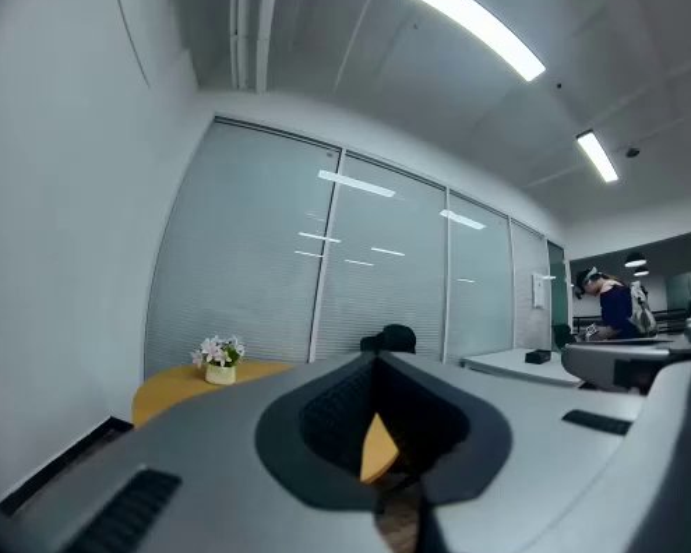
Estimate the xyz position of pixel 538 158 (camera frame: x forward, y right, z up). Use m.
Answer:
(2.018, 2.767, 1.675)

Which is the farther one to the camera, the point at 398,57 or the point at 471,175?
the point at 471,175

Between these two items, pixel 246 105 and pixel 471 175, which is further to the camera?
pixel 471 175

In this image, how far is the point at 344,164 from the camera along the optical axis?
147.7 centimetres

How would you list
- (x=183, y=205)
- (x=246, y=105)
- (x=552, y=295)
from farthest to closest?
1. (x=552, y=295)
2. (x=246, y=105)
3. (x=183, y=205)

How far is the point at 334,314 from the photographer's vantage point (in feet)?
4.53

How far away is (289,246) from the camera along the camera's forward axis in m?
1.33

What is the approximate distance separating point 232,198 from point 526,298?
10.425ft

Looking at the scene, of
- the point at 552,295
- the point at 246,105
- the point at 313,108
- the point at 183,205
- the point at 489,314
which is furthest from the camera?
the point at 552,295

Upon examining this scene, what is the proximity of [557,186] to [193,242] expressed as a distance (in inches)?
190.66

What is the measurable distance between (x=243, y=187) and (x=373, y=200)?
0.93 meters

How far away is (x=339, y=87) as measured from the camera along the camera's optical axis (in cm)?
149.3

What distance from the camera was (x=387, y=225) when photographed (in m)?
1.55

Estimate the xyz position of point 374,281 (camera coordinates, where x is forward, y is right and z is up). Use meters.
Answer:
(1.482, 0.206, -0.036)

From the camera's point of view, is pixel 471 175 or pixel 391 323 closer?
pixel 391 323

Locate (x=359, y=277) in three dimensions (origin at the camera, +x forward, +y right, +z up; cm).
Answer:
(145.0, 9.5, -0.6)

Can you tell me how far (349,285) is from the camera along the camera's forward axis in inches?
56.13

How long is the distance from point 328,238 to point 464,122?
220.5 cm

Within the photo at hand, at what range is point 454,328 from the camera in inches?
65.50

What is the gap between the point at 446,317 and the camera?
1.64m

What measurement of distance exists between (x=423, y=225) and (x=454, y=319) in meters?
0.86

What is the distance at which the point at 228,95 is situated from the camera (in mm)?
1199

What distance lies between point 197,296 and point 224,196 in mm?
636
